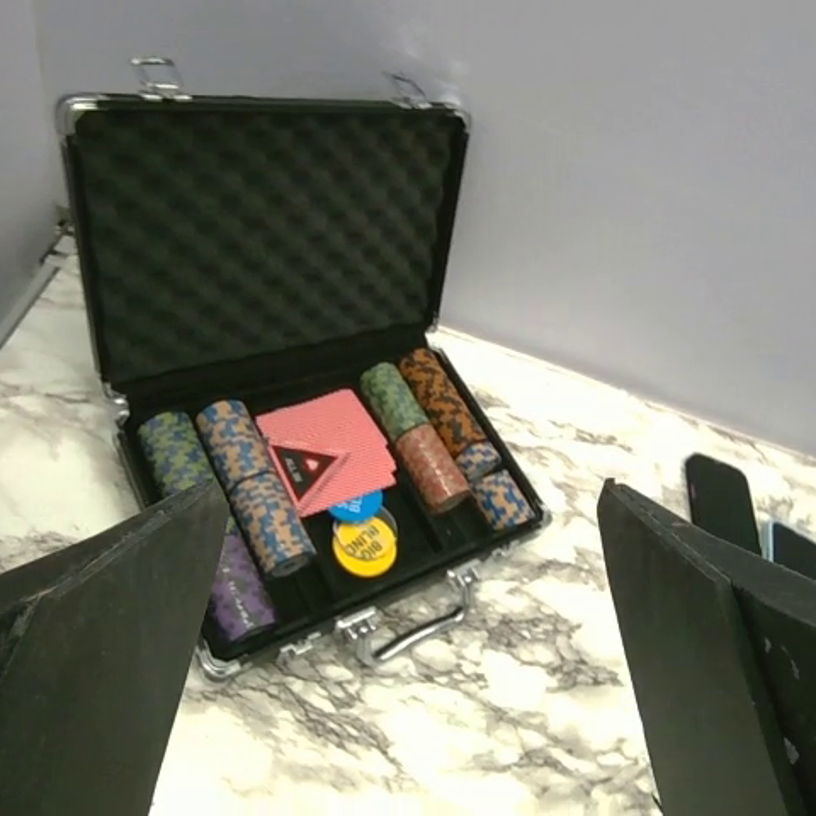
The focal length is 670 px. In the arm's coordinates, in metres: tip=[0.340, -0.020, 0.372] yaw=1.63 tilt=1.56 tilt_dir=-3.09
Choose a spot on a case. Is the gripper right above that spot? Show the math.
Case: pixel (266, 238)
Where the gripper would land: (228, 787)
Error right in the image ≈ -0.053 m (as if seen from straight overhead; perspective puts the point's pixel right of the landing spot)
Error up in the image ≈ 0.338 m
Image right, in the arm's axes = (cos(yaw), sin(yaw)) = (cos(1.63), sin(1.63)) = (-0.059, 0.998)
Image up, in the arm's axes = (-sin(yaw), cos(yaw)) = (-0.998, -0.059)
Move = error right · image right + error up · image up = -0.053 · (-0.059, 0.998) + 0.338 · (-0.998, -0.059) = (-0.334, -0.073) m
Target = tip + move = (0.340, -0.020) + (-0.334, -0.073) = (0.006, -0.093) m
Distance to move = √((-0.334)² + (-0.073)²) = 0.342 m
Lined up (within 0.02 m)? 0.342 ≥ 0.02, so no
